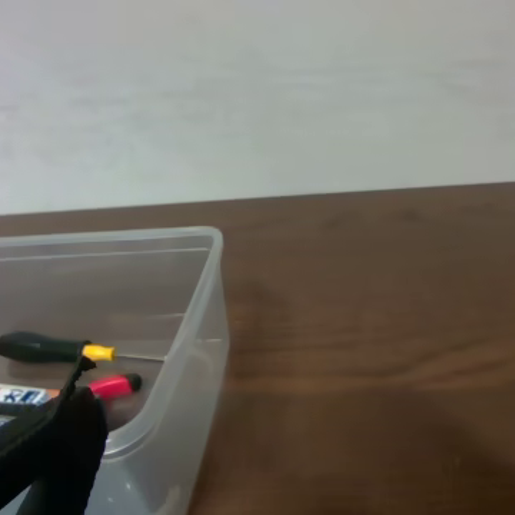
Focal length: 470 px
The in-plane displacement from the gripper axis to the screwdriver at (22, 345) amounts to 23 centimeters to the left and 14 centimeters down.
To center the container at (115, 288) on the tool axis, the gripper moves 16 centimeters to the left and 10 centimeters down.
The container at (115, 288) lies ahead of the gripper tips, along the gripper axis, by 24 centimeters.
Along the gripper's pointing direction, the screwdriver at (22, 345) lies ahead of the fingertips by 22 centimeters.
